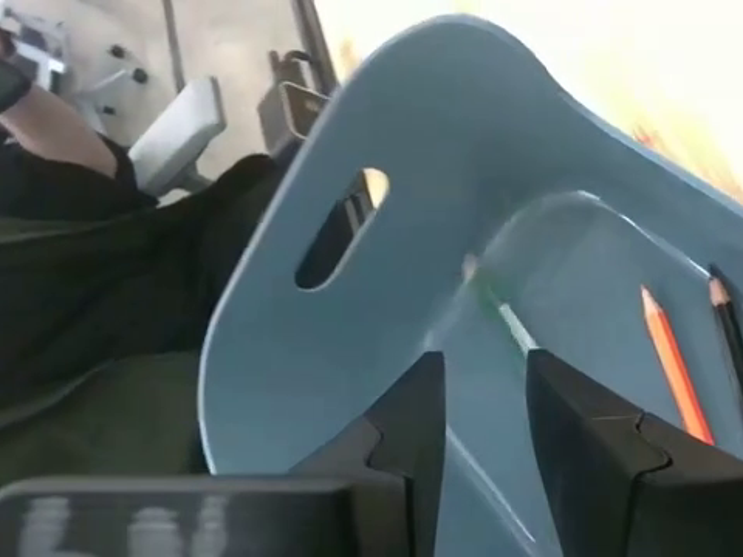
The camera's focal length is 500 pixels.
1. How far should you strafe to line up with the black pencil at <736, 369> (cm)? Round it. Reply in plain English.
The lateral offset of the black pencil at <736, 369> from the gripper fingertips is 10 centimetres right.
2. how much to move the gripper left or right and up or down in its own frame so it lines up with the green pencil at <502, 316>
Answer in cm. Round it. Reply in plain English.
The sideways and vertical offset from the gripper's axis to the green pencil at <502, 316> is 2 centimetres right and 5 centimetres down.
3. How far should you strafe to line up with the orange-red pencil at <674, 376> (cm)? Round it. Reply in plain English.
The lateral offset of the orange-red pencil at <674, 376> from the gripper fingertips is 8 centimetres right.
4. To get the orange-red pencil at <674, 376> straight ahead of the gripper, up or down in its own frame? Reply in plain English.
For pointing at the orange-red pencil at <674, 376>, the required vertical shift in the gripper's frame is down.
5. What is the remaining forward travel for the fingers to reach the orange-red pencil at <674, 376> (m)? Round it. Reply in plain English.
The forward distance from the fingertips along the gripper's pointing direction to the orange-red pencil at <674, 376> is 0.08 metres.
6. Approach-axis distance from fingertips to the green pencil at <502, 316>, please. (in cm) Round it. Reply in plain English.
For the fingertips to be even with the green pencil at <502, 316>, the arm must advance 14 centimetres.
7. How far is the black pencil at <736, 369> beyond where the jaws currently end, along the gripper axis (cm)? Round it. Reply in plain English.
Looking down the gripper's axis, the fingertips are behind the black pencil at <736, 369> by 7 centimetres.
